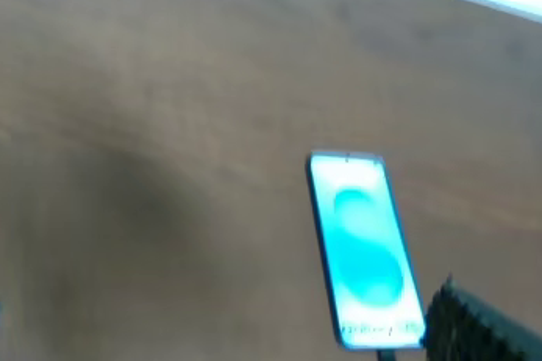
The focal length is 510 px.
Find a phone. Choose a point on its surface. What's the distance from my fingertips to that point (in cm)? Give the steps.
Where the fingertips would meet: pixel (209, 313), depth ≈ 9.5 cm
Phone: pixel (375, 305), depth ≈ 37.7 cm
Ahead = object depth - fingertip depth = 37.7 - 9.5 = 28.2 cm
Right of the fingertips ≈ 12.1 cm
Down from the fingertips ≈ 9.4 cm
Distance = √(ahead² + right² + down²) = √(28.2² + 12.1² + 9.4²) = 32.1 cm
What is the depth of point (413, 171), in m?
0.475
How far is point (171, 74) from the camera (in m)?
0.454
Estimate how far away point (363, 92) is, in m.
0.514
